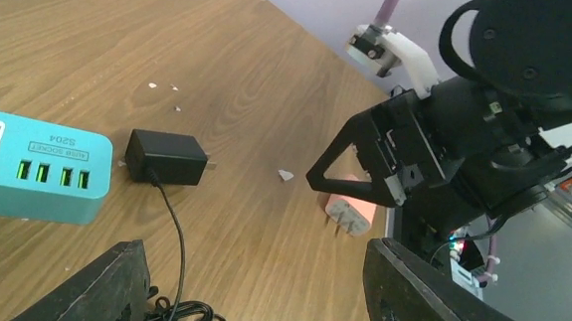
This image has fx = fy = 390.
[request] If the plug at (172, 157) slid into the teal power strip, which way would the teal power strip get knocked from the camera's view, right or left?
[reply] left
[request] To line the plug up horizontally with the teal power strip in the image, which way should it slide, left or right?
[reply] left
